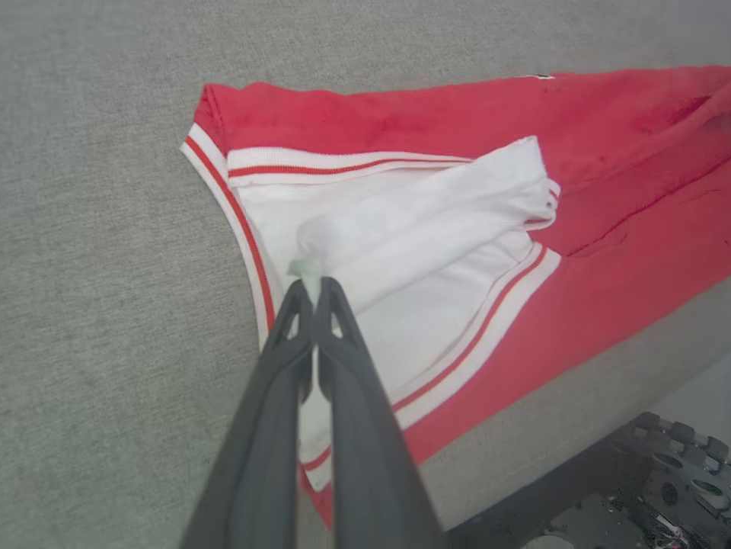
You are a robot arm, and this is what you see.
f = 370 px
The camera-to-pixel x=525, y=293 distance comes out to 0.20 m.
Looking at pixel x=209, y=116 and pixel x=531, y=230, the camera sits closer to pixel x=209, y=116.
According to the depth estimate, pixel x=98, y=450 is 0.14 m from the camera.
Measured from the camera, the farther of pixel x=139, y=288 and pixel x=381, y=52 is pixel x=381, y=52.
